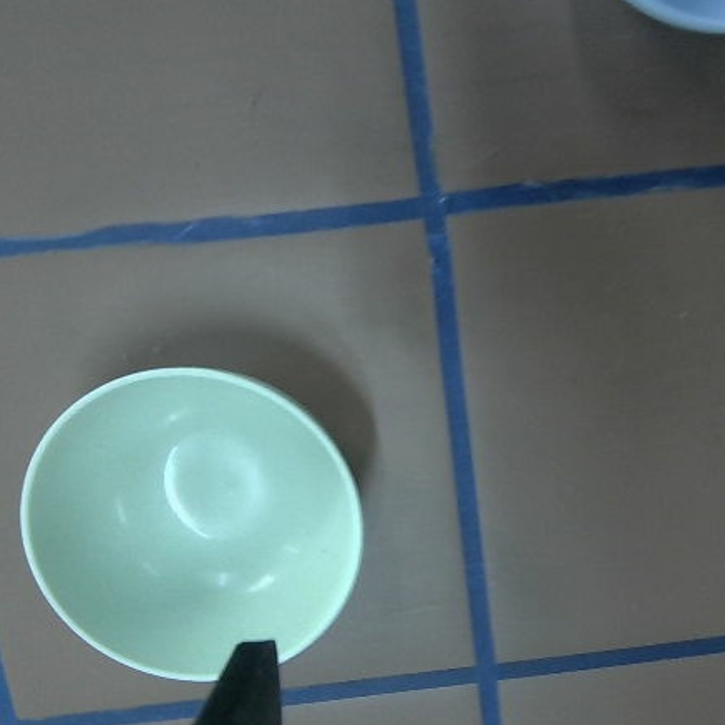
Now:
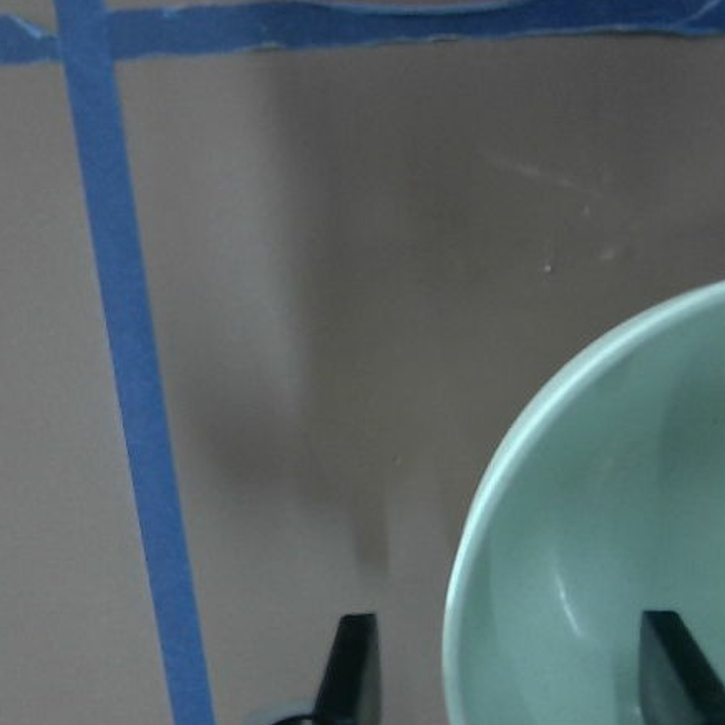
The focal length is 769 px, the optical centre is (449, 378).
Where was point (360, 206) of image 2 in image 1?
[27, 329]
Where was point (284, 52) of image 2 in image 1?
out of view
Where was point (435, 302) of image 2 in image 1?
[70, 374]
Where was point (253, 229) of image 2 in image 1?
out of view
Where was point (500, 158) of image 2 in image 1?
[94, 304]
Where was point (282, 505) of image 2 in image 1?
[4, 477]
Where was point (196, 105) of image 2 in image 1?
out of view
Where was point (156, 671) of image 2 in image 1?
out of view
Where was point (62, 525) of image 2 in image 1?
out of view
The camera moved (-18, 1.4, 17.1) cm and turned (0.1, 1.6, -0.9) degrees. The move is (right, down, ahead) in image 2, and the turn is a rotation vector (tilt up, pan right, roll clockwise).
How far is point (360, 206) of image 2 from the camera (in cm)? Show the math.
Match in image 1: (27, 329)
Lens distortion: small
Corrected for the turn = (27, 329) rotated by (-0.1, -1.6, 0.9) degrees = (0, 323)
Disparity in x = 0 - 360 = -360 px
Pixels from centre = 0 - 449 = -449 px
Depth = (focal length * move right - pixels from centre * move ahead) / disparity = (769 * (-18) - (-449) * 17.1) / (-360) = (-13842 - (-7677.9)) / (-360) = -6164.1 / (-360) = 17.1 cm
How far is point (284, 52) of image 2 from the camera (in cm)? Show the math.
Match in image 1: out of view, so can't triangulate
Depth: about 16.1 cm
